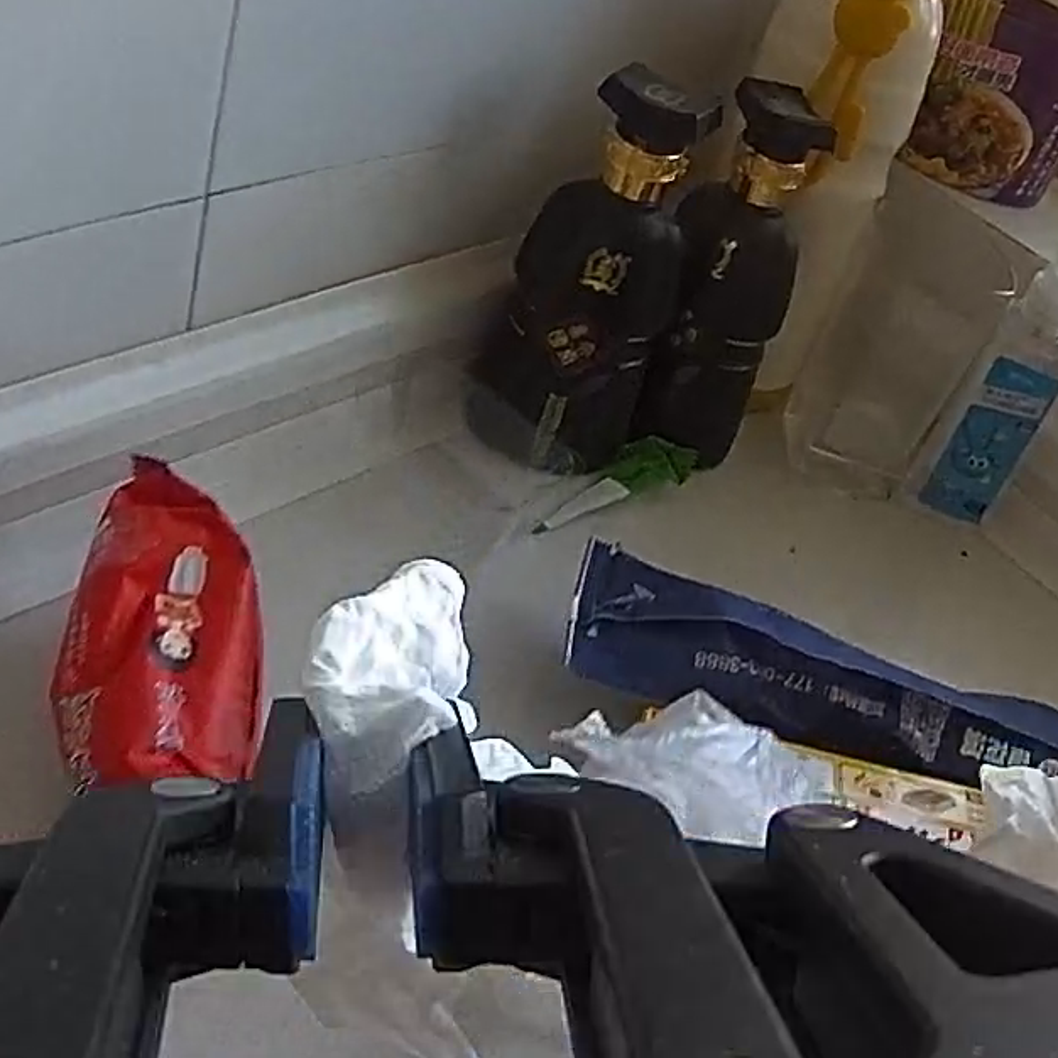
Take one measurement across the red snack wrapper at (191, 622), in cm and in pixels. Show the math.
Physical span ≈ 5.0 cm
Endpoints: (68, 622), (259, 622)
Span in pixels = 259 - 68 = 191 px
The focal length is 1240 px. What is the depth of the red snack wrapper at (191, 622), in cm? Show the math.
Depth = focal length * physical span / span in pixels = 1240 * 5.0 / 191 = 32.5 cm
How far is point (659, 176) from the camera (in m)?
0.41
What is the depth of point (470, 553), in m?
0.44
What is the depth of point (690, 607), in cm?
37.0
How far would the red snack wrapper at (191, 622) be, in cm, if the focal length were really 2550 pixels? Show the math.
Depth = focal length * physical span / span in pixels = 2550 * 5.0 / 191 = 66.8 cm
